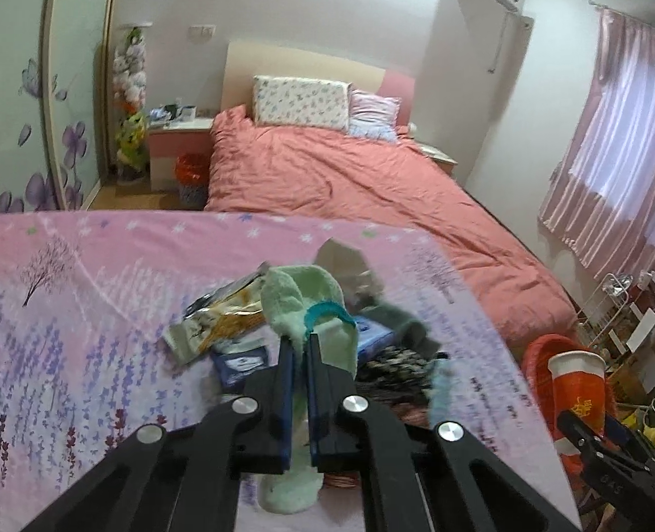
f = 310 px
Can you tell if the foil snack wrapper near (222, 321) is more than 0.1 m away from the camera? Yes.
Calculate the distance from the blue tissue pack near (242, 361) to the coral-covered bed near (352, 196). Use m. 1.07 m.
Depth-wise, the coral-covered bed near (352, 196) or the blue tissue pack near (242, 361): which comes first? The blue tissue pack.
